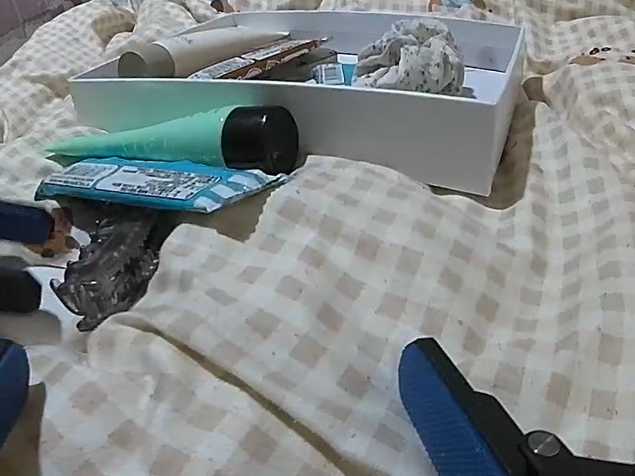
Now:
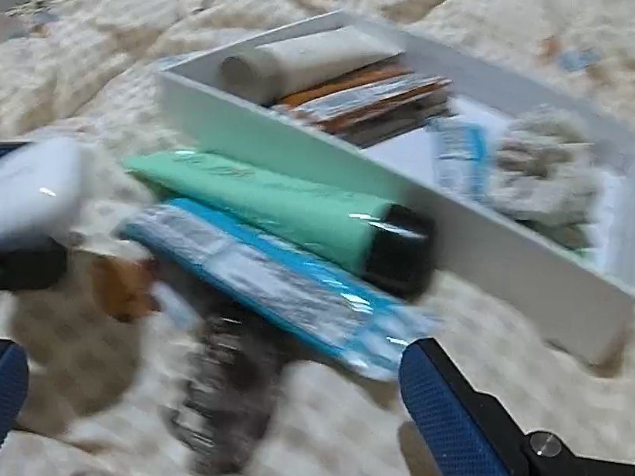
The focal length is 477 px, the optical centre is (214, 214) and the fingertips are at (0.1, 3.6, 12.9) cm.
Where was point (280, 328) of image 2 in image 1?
[144, 206]
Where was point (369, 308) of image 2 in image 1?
[223, 174]
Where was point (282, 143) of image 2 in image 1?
[164, 100]
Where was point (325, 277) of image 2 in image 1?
[191, 167]
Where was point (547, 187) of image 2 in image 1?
[399, 66]
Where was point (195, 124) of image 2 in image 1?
[103, 117]
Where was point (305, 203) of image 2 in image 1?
[177, 127]
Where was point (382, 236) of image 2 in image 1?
[235, 127]
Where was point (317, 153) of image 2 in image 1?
[189, 96]
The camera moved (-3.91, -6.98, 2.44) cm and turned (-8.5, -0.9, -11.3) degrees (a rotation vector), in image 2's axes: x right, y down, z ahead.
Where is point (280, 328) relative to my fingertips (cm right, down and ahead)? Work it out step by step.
Match in image 1: (144, 206)
Lens distortion: small
Without the rotation = (144, 206) rotated by (8.5, 0.9, 11.3) degrees = (161, 122)
Parallax in y = 122 − 328 = -206 px
Pixels from centre = 122 − 214 = -92 px
Depth = (focal length × move down − pixels from centre × move ahead) / parallax = (477 × (-6.98) − (-92) × 2.44) / (-206) = (-3329.46 − (-224.48)) / (-206) = -3104.98 / (-206) = 15.1 cm
Right of the camera = (x − centre x) × depth / focal length = (280 − 214) × 15.1 / 477 = 2.1 cm
Down from the camera = (y − centre y) × depth / focal length = (328 − 214) × 15.1 / 477 = 3.6 cm
From the fingertips = (right, down, depth) − fingertips = (2.1, 3.6, 15.1) − (0.1, 3.6, 12.9) = (2.0, 0.0, 2.2) cm
Between the fingers? no
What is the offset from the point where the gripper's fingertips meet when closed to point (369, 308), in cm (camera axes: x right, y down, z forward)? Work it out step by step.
Match in image 1: (223, 174)
Lens distortion: small
Without the rotation = (223, 174) rotated by (8.5, 0.9, 11.3) degrees = (246, 105)
Parallax in y = 105 − 308 = -203 px
Pixels from centre = 105 − 214 = -109 px
Depth = (focal length × move down − pixels from centre × move ahead) / parallax = (477 × (-6.98) − (-109) × 2.44) / (-203) = (-3329.46 − (-265.96)) / (-203) = -3063.5 / (-203) = 15.1 cm
Right of the camera ≈ 5.2 cm
Down from the camera ≈ 3.1 cm
From the fingertips = (right, down, depth) − fingertips = (5.2, 3.1, 15.1) − (0.1, 3.6, 12.9) = (5.1, -0.5, 2.2) cm
Between the fingers? no
